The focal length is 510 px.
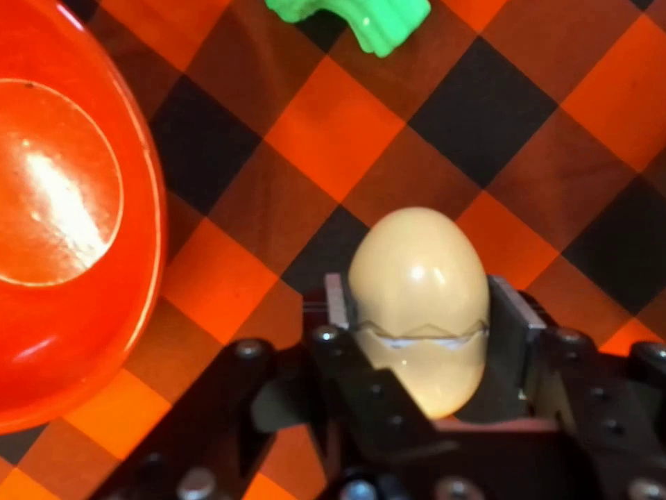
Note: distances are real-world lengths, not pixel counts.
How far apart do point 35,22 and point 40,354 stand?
12.3cm

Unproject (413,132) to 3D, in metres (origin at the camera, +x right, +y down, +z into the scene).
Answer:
(0.031, -0.045, 0.199)

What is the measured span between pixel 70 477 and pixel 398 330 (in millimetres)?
201

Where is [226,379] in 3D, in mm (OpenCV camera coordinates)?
(-22, 27, 107)

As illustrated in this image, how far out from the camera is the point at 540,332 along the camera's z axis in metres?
0.133

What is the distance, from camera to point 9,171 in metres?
0.210

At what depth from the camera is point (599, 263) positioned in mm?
206

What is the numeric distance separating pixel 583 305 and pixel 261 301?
0.133 m

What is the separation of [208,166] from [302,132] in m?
0.041

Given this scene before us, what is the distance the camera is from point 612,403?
9.7 cm

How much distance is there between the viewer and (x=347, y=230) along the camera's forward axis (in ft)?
0.688

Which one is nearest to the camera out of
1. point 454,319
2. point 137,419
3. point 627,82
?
point 454,319

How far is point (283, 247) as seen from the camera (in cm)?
21.3

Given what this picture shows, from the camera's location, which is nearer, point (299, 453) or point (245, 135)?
point (245, 135)

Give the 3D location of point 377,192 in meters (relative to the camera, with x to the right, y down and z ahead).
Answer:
(0.018, -0.023, 0.205)

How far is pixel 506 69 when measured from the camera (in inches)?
7.53

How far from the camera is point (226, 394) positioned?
102 millimetres

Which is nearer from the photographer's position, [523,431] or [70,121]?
[523,431]

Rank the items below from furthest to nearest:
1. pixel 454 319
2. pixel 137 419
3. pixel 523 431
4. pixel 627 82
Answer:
pixel 137 419 → pixel 627 82 → pixel 454 319 → pixel 523 431

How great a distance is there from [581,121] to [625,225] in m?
0.044

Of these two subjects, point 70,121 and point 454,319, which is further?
point 70,121

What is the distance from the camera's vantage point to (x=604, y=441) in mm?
86

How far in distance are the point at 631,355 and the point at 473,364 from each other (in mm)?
42
